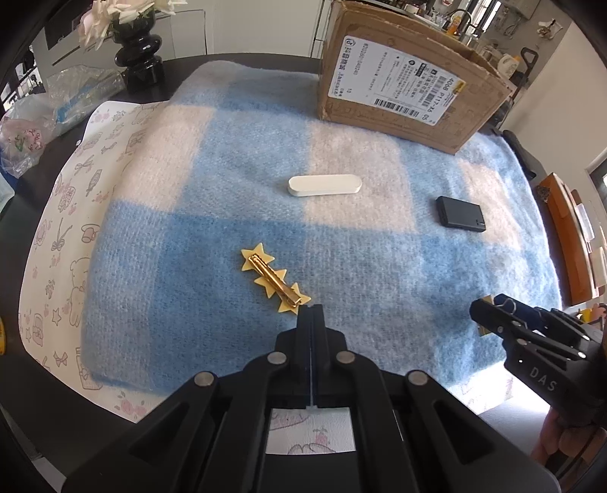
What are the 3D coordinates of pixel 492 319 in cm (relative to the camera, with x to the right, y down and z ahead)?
(14.5, 5.3, 13.5)

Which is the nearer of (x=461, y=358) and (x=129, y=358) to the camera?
(x=129, y=358)

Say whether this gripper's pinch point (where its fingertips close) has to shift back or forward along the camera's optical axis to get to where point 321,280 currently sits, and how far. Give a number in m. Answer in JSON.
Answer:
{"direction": "forward", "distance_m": 0.027}

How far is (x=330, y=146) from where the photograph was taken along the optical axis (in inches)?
8.13

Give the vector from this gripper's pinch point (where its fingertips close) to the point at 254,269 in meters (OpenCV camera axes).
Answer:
(-0.035, -0.023, 0.020)

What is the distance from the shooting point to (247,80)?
23.2 centimetres

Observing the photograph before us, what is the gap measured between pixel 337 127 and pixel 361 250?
139 millimetres

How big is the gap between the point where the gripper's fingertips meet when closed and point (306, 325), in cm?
3.0

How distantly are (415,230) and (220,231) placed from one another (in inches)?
6.26

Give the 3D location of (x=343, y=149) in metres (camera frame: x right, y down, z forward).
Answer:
(0.034, -0.098, 0.207)

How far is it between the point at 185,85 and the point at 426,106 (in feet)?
0.925

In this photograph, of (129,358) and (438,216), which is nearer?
(129,358)

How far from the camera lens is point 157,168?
16.1 centimetres

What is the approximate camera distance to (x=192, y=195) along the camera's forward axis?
16.2 centimetres

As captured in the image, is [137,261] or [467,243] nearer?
[137,261]

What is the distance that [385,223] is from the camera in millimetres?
184

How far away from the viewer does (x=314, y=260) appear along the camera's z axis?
0.162 meters

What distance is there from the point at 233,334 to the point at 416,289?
0.136m

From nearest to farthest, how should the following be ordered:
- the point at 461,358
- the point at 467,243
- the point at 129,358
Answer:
1. the point at 129,358
2. the point at 461,358
3. the point at 467,243

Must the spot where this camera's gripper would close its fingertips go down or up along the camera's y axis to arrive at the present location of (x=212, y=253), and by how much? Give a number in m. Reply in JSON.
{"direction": "up", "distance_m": 0.034}

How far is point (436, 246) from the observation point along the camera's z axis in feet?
0.607

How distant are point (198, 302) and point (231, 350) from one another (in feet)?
0.122

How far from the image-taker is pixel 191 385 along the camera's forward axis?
62mm

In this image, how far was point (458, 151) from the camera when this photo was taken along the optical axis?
0.250 metres

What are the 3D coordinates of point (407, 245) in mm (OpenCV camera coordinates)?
(82, -6, 180)

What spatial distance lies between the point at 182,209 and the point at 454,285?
230mm

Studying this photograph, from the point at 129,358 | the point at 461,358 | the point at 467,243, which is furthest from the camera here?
the point at 467,243
